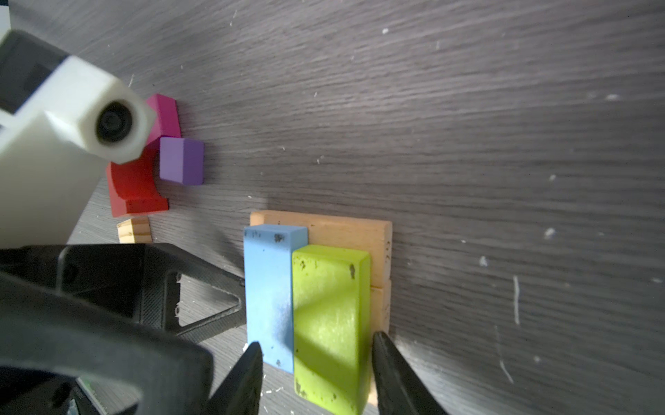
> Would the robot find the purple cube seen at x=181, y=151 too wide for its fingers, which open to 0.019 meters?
Yes.
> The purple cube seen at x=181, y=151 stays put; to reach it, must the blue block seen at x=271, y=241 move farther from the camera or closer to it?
Farther.
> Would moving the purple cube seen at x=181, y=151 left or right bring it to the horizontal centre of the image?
Right.
